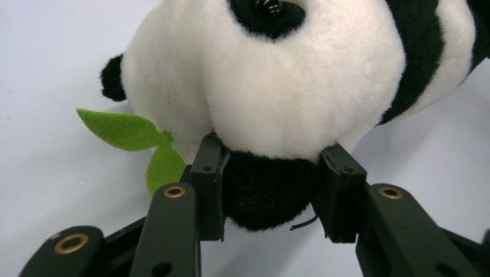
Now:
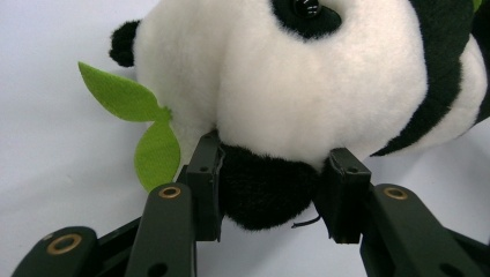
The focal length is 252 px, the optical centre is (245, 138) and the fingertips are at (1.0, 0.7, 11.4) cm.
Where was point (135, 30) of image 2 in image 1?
[120, 66]
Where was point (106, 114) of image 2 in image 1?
[113, 150]
